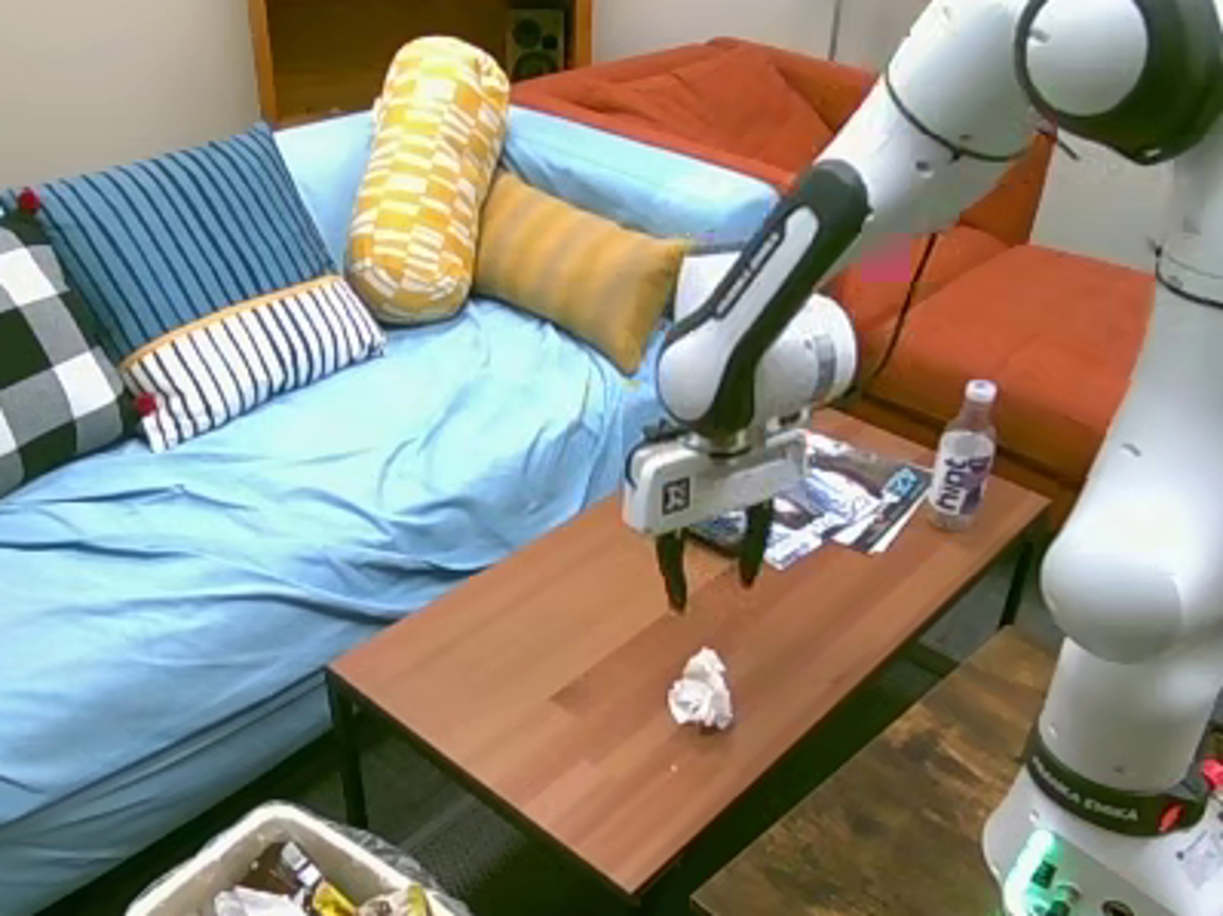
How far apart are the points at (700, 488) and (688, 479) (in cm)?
1.7
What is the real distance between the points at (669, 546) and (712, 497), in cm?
6.2
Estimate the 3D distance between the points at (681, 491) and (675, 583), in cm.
10.4
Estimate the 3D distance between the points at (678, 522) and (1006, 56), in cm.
50.5
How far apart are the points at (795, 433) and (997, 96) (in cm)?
43.8
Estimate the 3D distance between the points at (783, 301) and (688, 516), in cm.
29.9
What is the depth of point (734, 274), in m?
0.905
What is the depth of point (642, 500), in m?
1.100
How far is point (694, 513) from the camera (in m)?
1.135
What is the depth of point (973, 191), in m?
0.827
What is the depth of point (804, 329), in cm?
98.4
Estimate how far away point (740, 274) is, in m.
0.899
